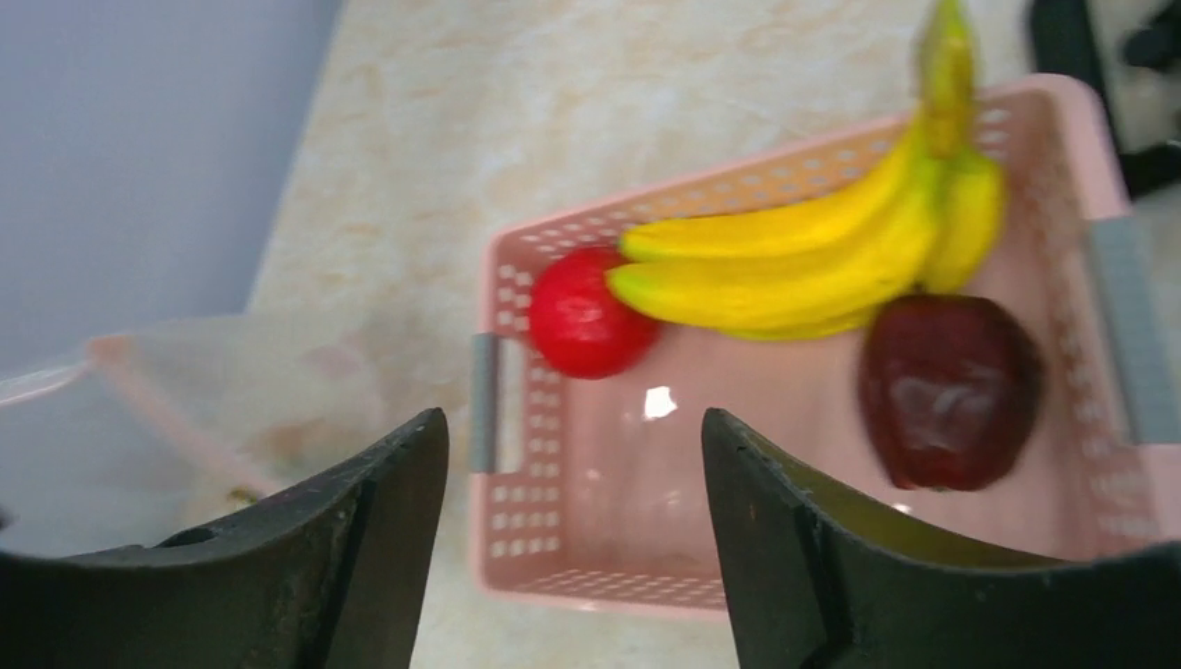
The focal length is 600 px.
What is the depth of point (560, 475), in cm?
38.5
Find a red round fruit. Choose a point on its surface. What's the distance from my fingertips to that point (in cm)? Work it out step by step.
Where the fingertips would meet: pixel (574, 422), depth ≈ 14.9 cm
Red round fruit: pixel (592, 335), depth ≈ 33.2 cm
Ahead = object depth - fingertip depth = 33.2 - 14.9 = 18.3 cm
Right of the fingertips ≈ 0.5 cm
Down from the fingertips ≈ -2.2 cm
Total distance = √(ahead² + right² + down²) = √(18.3² + 0.5² + (-2.2)²) = 18.4 cm
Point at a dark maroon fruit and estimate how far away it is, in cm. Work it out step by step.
Position in the image: (949, 372)
Edge pixels: (947, 488), (952, 296)
Apparent size = √((952 - 947)² + (488 - 296)²) = 192 px
True size ≈ 7.9 cm
Distance from the camera = focal length × true size / apparent size = 600 × 7.9 / 192 = 24.7 cm
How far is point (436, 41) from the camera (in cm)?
58.3
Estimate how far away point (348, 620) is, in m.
0.084
